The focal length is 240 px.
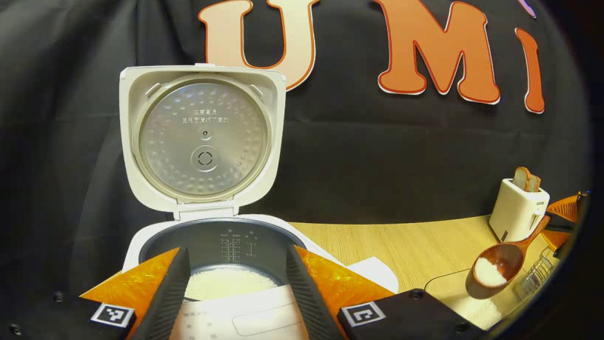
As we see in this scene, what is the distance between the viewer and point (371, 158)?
1.787 ft

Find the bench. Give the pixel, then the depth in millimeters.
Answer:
(414, 250), 509 millimeters

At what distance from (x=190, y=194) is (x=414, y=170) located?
1.636ft

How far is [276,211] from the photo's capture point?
63.7cm

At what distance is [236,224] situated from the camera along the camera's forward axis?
34.0cm

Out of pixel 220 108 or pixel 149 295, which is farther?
pixel 220 108

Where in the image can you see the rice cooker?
(221,295)

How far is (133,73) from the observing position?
0.209 meters

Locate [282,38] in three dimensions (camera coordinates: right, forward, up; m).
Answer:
(-0.025, 0.463, 0.337)

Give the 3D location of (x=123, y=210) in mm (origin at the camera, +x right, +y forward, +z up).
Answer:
(-513, 547, -151)

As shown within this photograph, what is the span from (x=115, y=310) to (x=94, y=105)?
0.675 m

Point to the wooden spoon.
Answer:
(502, 261)

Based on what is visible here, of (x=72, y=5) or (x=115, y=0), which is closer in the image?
(x=72, y=5)

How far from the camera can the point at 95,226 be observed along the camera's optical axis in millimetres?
456

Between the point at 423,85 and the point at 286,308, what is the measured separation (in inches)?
20.35

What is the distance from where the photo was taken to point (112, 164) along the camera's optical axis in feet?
1.671

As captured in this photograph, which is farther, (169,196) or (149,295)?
(169,196)

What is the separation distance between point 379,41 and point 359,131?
23.2 cm

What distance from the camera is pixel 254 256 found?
35.4 centimetres

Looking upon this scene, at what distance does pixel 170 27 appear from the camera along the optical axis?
55.5cm
